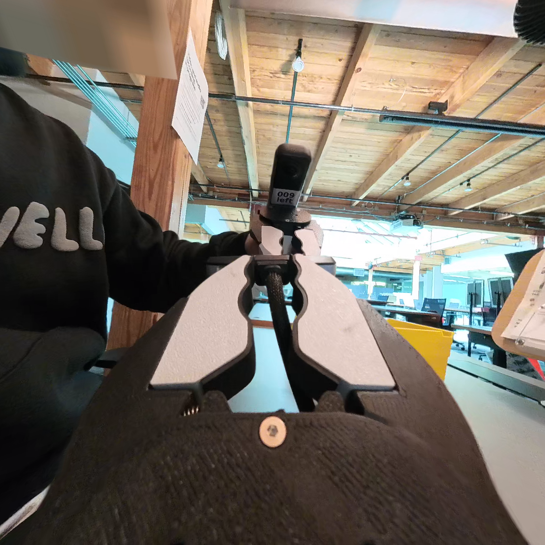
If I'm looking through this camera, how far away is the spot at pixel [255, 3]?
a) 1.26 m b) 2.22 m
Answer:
a)
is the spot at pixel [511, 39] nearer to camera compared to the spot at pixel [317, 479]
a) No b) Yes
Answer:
a)
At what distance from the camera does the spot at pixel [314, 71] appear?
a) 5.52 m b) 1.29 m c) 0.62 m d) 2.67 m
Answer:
d)
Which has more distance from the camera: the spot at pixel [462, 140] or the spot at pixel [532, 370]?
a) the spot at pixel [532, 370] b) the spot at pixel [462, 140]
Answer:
b)
